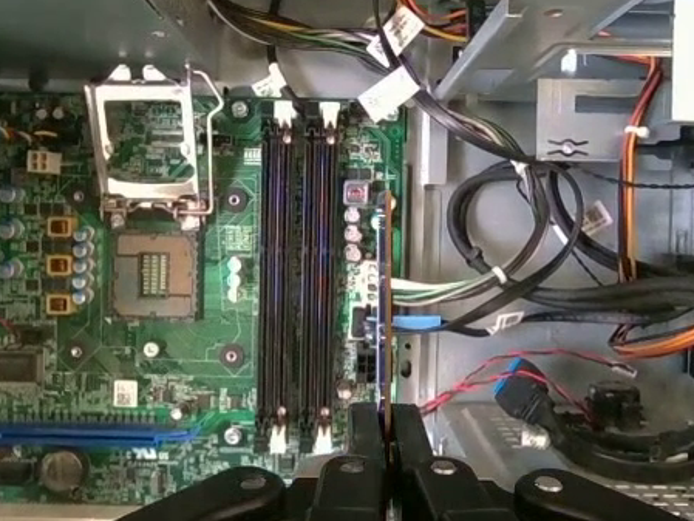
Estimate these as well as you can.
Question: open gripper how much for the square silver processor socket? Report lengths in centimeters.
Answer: Around 4.0 cm across.

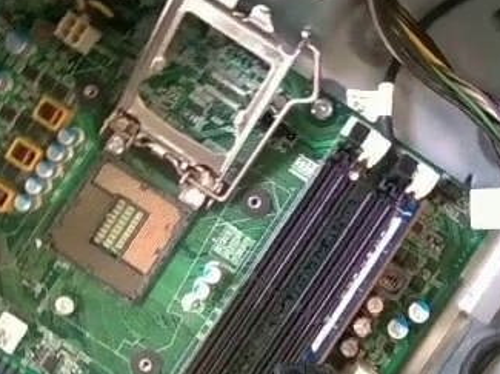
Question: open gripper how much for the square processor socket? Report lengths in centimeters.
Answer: Around 4.1 cm across.

